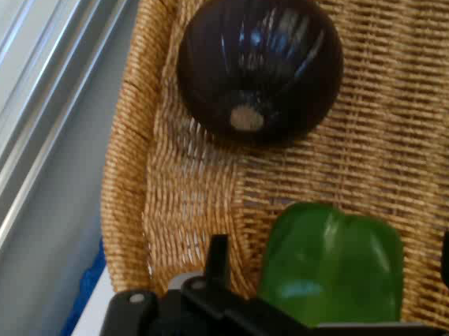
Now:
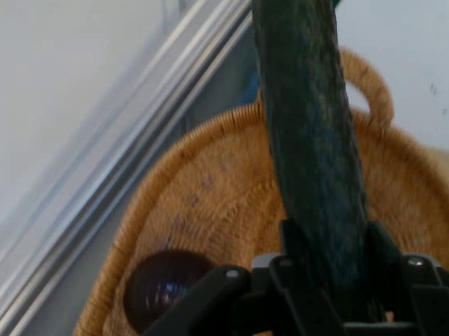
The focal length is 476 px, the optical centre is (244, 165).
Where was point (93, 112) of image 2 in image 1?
out of view
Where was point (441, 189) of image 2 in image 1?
out of view
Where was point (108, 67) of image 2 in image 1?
out of view
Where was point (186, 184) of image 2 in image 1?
out of view
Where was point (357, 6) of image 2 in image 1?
out of view
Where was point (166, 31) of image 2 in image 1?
out of view
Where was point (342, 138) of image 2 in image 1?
moved
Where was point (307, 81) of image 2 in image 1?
out of view
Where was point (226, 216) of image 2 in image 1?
out of view
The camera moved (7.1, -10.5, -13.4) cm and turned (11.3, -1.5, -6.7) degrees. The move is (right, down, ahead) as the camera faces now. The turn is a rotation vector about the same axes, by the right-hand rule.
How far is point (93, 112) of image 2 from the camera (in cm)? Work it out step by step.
Same point in image 1: out of view, so can't triangulate
Depth by eye ≈ 58.5 cm
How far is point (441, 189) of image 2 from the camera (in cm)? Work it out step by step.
Same point in image 1: out of view, so can't triangulate
Depth by eye ≈ 33.7 cm
